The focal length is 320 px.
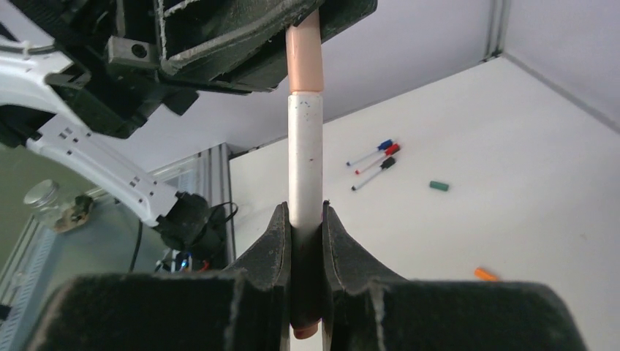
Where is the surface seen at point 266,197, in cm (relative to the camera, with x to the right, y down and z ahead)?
(-9.7, 4.6, 66.2)

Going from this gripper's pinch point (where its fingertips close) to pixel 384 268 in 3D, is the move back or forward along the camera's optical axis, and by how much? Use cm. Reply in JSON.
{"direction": "back", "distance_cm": 7.2}

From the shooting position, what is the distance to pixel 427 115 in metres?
0.68

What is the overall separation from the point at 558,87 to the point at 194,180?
32.07 inches

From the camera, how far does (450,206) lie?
53.0 cm

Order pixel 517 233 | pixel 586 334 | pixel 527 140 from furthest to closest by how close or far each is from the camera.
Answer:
1. pixel 527 140
2. pixel 517 233
3. pixel 586 334

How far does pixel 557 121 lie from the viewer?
1.902 ft

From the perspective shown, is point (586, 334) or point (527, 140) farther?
point (527, 140)

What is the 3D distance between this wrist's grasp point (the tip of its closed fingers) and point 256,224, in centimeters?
49.4

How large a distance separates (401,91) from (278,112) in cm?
32.7

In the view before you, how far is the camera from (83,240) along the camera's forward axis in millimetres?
733

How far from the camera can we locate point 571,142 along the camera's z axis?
1.786 ft

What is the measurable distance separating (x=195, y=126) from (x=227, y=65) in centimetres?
69.4

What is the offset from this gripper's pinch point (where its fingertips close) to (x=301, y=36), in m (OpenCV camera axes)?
(-0.002, -0.064, -0.043)

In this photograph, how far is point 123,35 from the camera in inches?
5.43

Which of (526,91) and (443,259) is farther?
(526,91)

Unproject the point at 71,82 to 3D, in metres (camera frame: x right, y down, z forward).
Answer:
(-0.180, -0.070, 0.233)

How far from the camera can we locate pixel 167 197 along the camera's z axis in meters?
0.49

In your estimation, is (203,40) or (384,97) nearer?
(203,40)

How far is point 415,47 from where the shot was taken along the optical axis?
75.2 cm

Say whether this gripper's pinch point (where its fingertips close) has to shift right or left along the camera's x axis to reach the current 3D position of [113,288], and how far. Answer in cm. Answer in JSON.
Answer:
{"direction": "left", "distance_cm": 2.0}

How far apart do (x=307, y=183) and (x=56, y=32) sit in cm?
19.6

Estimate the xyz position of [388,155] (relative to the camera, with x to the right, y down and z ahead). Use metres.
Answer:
(0.153, -0.041, 0.637)

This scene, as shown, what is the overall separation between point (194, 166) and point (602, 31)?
2.817 ft

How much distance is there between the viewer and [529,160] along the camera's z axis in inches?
21.40

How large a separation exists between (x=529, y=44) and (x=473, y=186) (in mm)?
389

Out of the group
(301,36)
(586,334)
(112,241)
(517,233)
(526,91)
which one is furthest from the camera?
(112,241)
